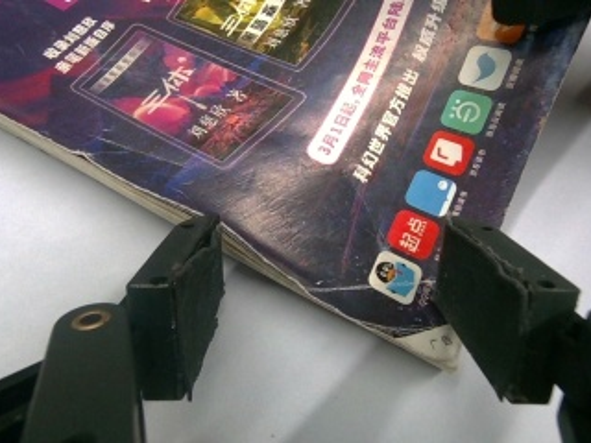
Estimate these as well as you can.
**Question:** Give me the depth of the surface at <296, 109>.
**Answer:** About 12.0 cm

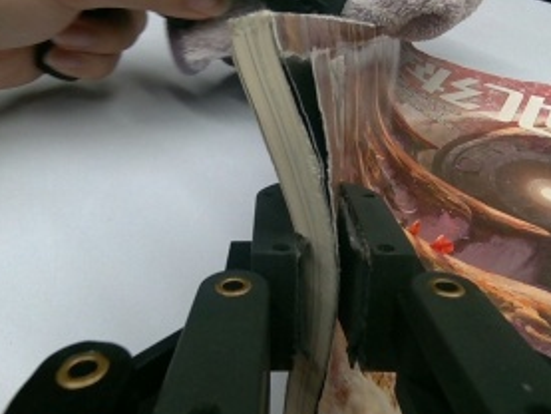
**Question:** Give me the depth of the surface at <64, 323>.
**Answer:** About 14.2 cm

